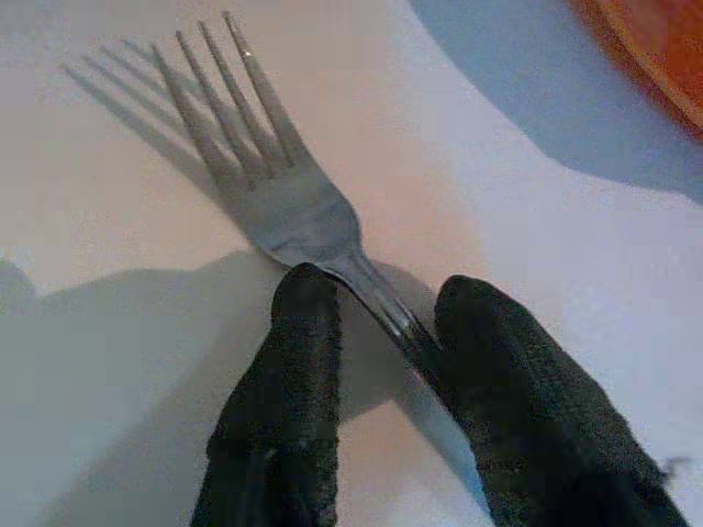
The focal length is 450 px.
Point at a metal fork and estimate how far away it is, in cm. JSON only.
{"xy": [293, 214], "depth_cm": 11.2}
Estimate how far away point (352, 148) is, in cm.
12.3
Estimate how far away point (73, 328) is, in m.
0.103
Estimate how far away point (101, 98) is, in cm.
12.3
